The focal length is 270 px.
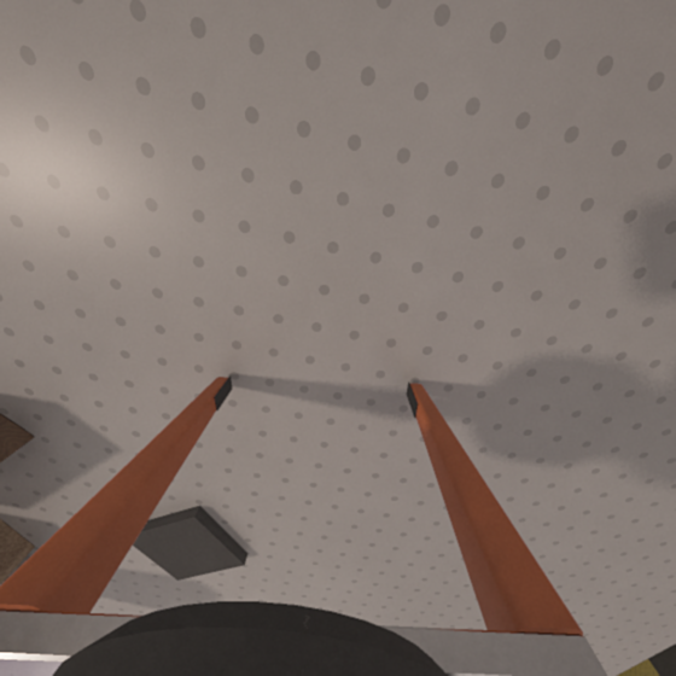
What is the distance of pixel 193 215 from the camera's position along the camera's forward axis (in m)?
0.10

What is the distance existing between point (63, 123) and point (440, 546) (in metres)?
0.30

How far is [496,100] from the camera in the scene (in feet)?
0.28

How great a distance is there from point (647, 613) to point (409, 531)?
9.53 inches

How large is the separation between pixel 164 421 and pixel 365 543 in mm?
162

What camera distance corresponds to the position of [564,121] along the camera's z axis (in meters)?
0.09

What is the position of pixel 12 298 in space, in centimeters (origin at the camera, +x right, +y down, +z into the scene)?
(-14.6, -1.8, 12.0)

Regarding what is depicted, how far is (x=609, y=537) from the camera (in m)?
0.18

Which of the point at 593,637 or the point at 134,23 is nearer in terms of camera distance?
the point at 134,23

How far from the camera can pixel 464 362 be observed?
12.9 centimetres

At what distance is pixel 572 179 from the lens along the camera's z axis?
9.6 centimetres

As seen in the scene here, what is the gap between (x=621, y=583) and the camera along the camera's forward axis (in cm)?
21.0

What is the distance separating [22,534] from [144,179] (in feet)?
0.92

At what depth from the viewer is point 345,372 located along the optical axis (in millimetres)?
132

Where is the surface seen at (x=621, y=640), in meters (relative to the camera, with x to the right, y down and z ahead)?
(0.267, 0.286, 0.252)

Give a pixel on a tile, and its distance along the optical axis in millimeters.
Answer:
[190, 543], 185 millimeters
